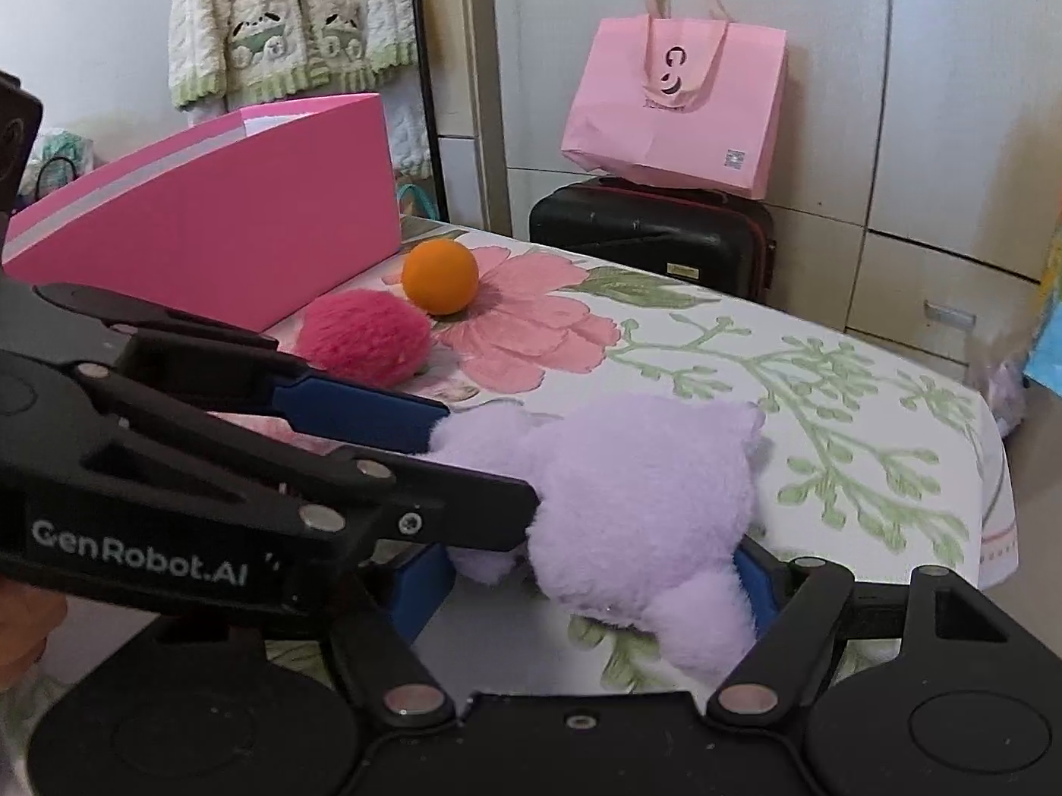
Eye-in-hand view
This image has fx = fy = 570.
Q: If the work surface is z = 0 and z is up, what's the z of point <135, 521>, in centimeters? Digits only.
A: 9.6
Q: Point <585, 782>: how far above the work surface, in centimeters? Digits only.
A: 8.7
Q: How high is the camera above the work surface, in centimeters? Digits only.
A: 14.3
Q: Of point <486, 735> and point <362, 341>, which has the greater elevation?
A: point <486, 735>
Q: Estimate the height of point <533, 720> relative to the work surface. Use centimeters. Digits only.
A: 8.3
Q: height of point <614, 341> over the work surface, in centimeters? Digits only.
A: 0.0
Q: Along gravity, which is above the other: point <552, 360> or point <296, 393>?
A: point <296, 393>
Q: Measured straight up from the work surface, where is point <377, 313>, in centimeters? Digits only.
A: 3.3
